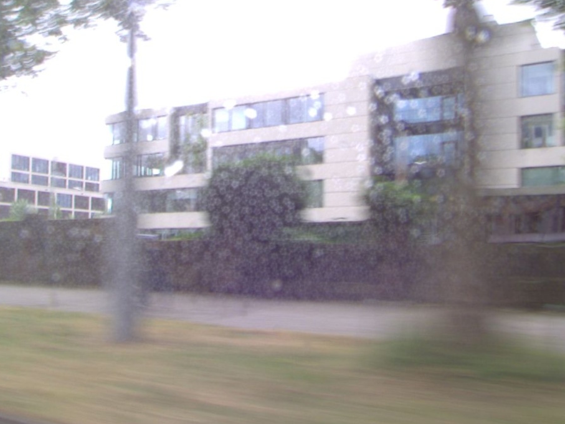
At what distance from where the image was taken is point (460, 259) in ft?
20.6

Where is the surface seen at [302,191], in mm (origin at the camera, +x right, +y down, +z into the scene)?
(564, -572, 17936)

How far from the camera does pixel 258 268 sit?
1764cm

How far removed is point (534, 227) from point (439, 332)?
10.1 metres

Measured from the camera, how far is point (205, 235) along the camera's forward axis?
1903cm

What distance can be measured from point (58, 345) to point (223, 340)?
2440 mm

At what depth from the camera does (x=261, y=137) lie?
2295 inches

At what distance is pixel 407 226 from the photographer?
1582 centimetres

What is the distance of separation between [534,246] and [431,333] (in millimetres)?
8797

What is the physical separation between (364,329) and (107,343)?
176 inches

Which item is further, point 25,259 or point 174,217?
point 174,217

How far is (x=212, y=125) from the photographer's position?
6144 cm

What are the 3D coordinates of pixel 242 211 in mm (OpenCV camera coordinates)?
(-1175, -19, 17699)

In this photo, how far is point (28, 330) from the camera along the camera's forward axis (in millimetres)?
9995

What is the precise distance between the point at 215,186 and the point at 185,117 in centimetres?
4599

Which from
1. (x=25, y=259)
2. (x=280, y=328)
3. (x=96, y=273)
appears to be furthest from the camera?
(x=25, y=259)

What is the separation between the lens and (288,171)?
17900mm

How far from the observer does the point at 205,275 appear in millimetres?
18609

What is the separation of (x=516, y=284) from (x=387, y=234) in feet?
10.7

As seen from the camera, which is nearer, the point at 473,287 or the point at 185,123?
the point at 473,287

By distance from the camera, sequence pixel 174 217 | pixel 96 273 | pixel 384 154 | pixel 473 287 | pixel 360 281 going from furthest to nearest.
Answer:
pixel 174 217 → pixel 384 154 → pixel 96 273 → pixel 360 281 → pixel 473 287

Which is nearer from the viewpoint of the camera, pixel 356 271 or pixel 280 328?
pixel 280 328

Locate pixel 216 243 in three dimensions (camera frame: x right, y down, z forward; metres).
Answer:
(-2.03, 0.91, 18.46)
